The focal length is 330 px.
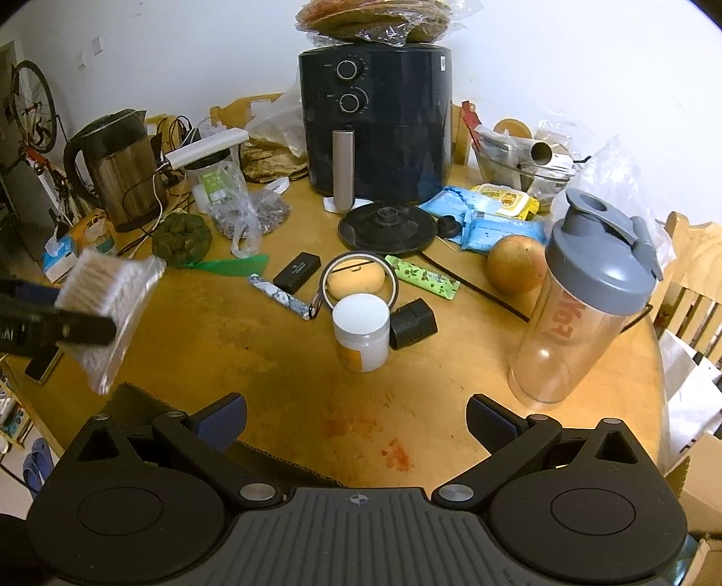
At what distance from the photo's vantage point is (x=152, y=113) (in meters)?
1.002

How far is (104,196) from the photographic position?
1.835 ft

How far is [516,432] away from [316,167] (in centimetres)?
58.4

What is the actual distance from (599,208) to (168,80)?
4.482ft

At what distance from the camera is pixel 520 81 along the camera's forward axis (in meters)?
0.560

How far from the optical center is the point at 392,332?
34.3cm

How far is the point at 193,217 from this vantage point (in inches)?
20.59

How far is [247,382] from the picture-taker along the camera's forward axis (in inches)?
13.50

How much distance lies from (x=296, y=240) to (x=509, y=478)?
19.72 inches

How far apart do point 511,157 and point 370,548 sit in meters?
0.547

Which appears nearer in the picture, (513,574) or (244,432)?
(513,574)

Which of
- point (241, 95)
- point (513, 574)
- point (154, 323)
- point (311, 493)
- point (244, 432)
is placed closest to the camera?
point (513, 574)

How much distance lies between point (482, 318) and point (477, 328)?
1.8 centimetres

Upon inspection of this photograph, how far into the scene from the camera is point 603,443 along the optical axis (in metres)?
0.069

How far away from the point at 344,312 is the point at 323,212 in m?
0.314

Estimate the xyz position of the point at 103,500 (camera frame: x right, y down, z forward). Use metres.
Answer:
(-0.048, 0.035, 0.043)

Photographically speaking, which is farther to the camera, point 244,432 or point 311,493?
point 244,432

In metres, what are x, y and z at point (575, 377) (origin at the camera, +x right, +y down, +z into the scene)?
(0.193, 0.055, 0.252)

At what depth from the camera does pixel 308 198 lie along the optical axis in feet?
2.037

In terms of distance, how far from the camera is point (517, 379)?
304 millimetres

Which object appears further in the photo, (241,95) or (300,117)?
(241,95)

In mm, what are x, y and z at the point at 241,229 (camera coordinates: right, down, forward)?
(-185, -137, 509)

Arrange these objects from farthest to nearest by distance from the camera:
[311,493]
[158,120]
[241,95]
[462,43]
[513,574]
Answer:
[158,120] → [241,95] → [462,43] → [311,493] → [513,574]
